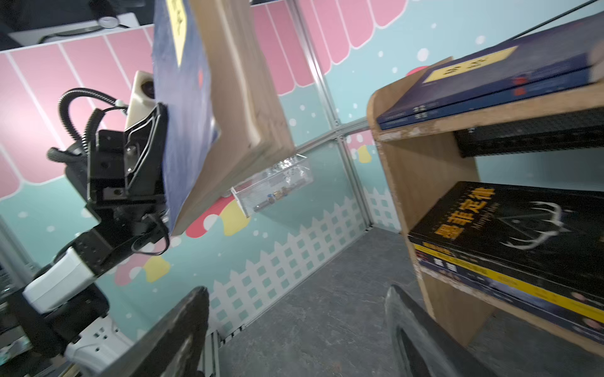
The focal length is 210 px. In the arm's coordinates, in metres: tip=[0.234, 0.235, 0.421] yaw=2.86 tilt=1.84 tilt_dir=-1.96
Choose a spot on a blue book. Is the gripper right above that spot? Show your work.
Blue book: at (538, 63)
Where the gripper would land: below the picture
Error right in the picture ≈ 0.221 m
Error up in the picture ≈ 0.091 m
Picture right, in the arm's axes = (cos(yaw), sin(yaw)) = (cos(2.86), sin(2.86)) = (-0.961, 0.278)
Picture up, in the arm's axes = (-sin(yaw), cos(yaw)) = (-0.278, -0.961)
Move = error right · picture right + error up · picture up = 0.221 · (-0.961, 0.278) + 0.091 · (-0.278, -0.961) = (-0.238, -0.026) m
New position = tip + move = (0.234, 0.235) + (-0.238, -0.026) = (-0.004, 0.209) m
Length of the move = √((-0.238)² + (-0.026)²) = 0.239 m
Lined up (within 0.02 m)? 0.239 ≥ 0.02, so no
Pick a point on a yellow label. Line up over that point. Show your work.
Yellow label: at (477, 63)
Where the gripper would land: below the picture
Error right in the picture ≈ 0.266 m
Error up in the picture ≈ 0.193 m
Picture right, in the arm's axes = (cos(yaw), sin(yaw)) = (cos(2.86), sin(2.86)) = (-0.961, 0.278)
Picture up, in the arm's axes = (-sin(yaw), cos(yaw)) = (-0.278, -0.961)
Move = error right · picture right + error up · picture up = 0.266 · (-0.961, 0.278) + 0.193 · (-0.278, -0.961) = (-0.309, -0.112) m
New position = tip + move = (0.234, 0.235) + (-0.309, -0.112) = (-0.075, 0.123) m
Length of the move = √((-0.309)² + (-0.112)²) = 0.329 m
Lined up before the move (within 0.02 m)? 0.329 ≥ 0.02, so no
